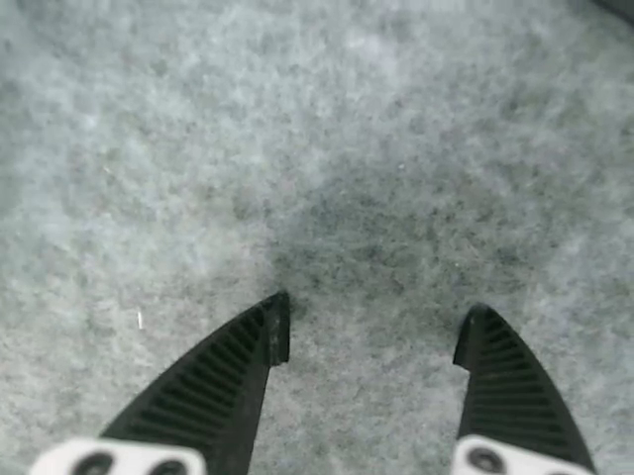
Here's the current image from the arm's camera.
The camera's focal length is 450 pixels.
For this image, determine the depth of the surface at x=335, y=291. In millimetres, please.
Close to 118 millimetres.
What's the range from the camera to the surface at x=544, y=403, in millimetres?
I'd say 89 millimetres.
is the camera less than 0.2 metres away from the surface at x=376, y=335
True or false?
True.
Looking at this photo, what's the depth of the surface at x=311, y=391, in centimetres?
13.0 centimetres.
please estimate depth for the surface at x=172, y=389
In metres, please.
0.085 metres from the camera.
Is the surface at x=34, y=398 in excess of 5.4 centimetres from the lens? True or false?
True.
